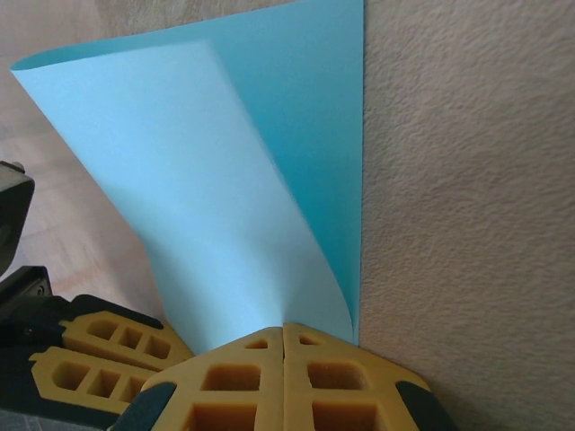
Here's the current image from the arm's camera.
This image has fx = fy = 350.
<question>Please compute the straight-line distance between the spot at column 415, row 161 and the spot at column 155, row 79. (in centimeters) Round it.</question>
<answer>7</answer>
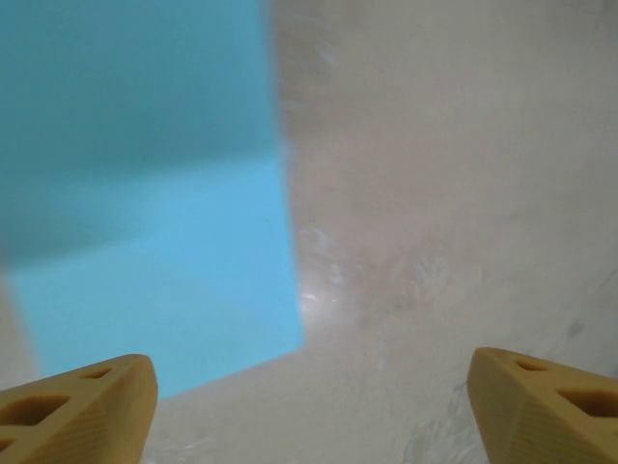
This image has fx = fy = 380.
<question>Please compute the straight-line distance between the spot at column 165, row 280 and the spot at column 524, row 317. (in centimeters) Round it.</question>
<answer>25</answer>
